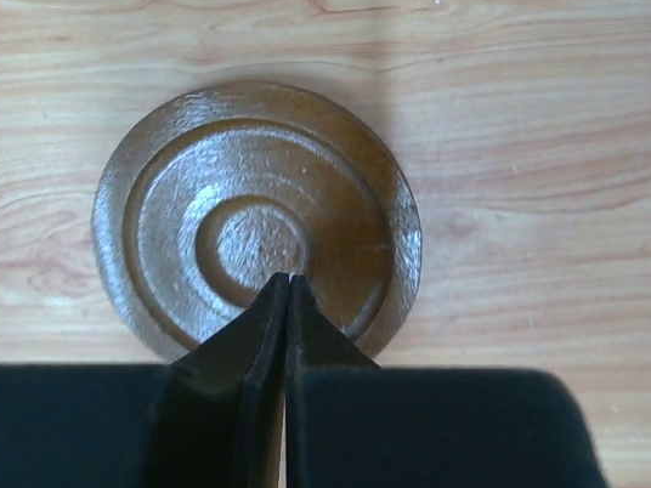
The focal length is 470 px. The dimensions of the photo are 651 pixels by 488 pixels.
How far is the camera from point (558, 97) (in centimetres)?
14.0

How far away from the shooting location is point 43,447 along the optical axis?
0.030m

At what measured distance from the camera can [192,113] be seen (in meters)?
0.142

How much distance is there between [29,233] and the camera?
0.554ft

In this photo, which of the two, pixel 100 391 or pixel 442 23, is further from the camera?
pixel 442 23

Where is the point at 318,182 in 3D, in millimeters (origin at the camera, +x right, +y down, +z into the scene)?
(-2, -19, 147)

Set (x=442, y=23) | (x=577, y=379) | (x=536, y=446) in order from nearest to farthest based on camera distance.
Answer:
(x=536, y=446) < (x=442, y=23) < (x=577, y=379)

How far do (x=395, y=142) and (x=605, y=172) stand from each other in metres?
0.065

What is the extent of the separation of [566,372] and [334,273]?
9.2 centimetres

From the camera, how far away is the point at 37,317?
7.15 inches

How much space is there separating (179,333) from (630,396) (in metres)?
0.164

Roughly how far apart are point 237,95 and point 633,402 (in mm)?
175

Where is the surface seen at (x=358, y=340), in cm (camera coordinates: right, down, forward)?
(1.1, 3.3, 16.4)

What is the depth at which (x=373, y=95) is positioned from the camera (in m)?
0.143

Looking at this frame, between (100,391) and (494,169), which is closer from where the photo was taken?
(100,391)

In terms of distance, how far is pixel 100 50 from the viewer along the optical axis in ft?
0.473

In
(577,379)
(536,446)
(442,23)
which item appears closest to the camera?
(536,446)

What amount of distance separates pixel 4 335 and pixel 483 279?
0.186 metres

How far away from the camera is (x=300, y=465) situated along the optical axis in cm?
3.0

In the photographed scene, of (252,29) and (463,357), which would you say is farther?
(463,357)

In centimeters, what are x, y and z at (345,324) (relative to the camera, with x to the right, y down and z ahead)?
(0.7, 2.7, 16.2)

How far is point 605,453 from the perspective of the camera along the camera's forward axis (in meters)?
0.184

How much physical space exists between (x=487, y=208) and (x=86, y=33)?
13.9 centimetres
